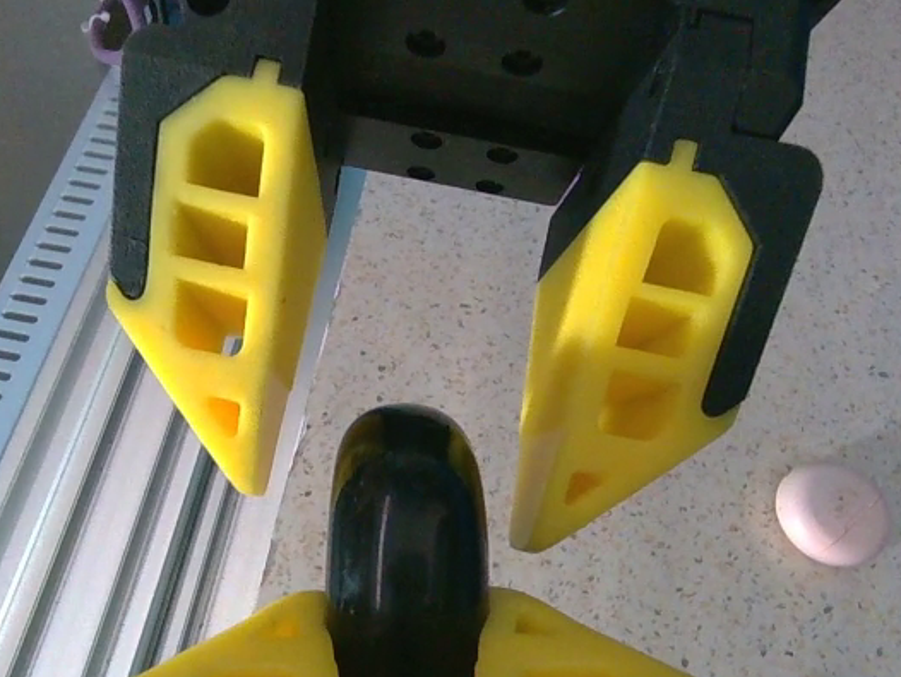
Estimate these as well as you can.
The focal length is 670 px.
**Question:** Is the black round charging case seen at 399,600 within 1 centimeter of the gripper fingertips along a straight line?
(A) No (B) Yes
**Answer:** A

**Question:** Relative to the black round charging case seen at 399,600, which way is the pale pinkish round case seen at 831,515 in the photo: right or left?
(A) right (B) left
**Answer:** A

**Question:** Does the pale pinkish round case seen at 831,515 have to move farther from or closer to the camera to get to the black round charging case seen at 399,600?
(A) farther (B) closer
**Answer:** B

